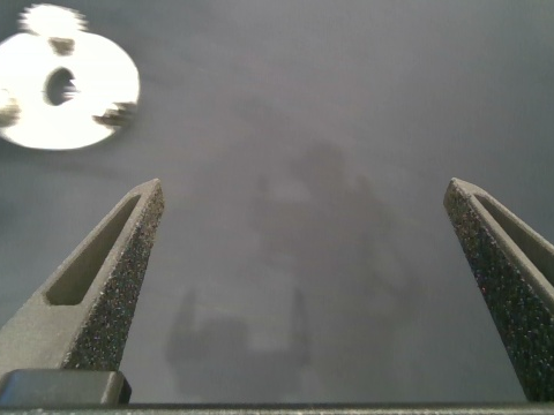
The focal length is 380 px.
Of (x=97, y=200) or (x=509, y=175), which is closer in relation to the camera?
(x=97, y=200)

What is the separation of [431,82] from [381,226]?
0.631ft

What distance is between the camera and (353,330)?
0.366 metres

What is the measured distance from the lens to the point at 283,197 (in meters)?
0.389

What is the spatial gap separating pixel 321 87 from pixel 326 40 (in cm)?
6.3

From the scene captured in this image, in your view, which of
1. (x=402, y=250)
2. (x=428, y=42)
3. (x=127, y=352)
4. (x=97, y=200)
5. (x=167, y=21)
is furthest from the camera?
(x=428, y=42)

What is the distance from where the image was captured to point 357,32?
453 mm

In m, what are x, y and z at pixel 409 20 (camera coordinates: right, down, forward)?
(0.164, -0.234, 0.468)

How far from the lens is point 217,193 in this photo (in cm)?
38.1

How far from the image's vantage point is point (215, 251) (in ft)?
1.203

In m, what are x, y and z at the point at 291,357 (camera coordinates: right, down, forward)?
(0.013, 0.142, 0.352)

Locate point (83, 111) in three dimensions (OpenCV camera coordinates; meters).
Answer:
(-0.197, -0.098, 0.376)

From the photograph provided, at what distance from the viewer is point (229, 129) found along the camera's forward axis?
400 millimetres

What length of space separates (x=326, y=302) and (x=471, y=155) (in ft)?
0.788

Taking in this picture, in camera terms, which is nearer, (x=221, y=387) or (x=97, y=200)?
(x=221, y=387)

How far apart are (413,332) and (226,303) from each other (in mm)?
187

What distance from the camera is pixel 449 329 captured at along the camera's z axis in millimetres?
378

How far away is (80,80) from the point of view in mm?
390

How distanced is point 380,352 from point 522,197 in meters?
0.241

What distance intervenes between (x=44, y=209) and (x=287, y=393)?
290 millimetres

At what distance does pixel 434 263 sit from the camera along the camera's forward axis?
39.3cm

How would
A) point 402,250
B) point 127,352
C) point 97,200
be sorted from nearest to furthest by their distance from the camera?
point 127,352, point 97,200, point 402,250

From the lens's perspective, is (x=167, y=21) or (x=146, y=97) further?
(x=167, y=21)
